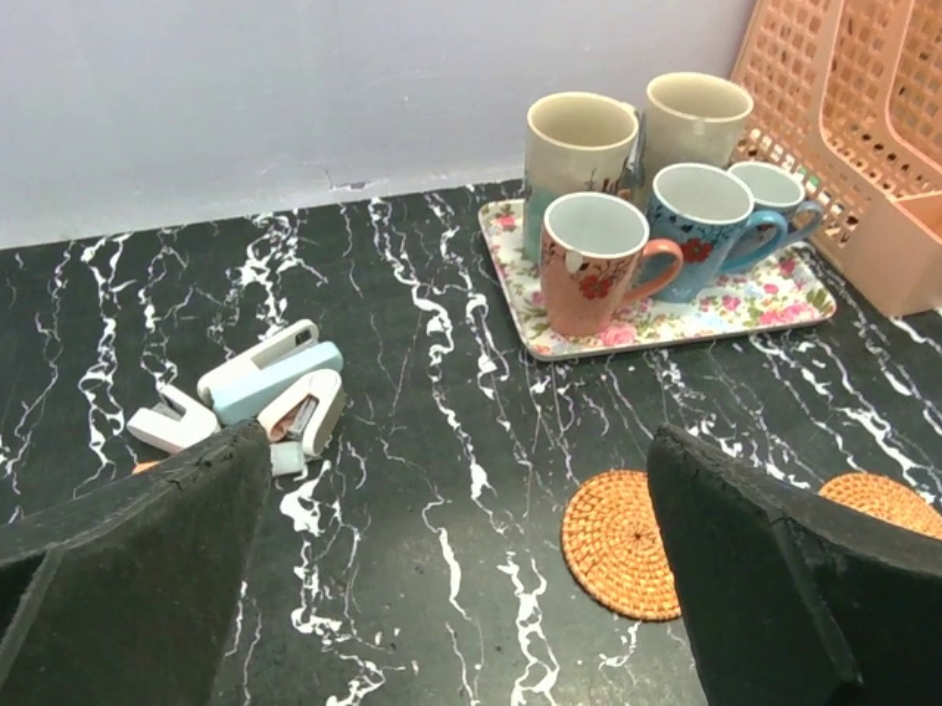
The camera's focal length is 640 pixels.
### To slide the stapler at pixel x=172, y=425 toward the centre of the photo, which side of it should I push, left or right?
left

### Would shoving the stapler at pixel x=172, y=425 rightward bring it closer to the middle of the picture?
yes

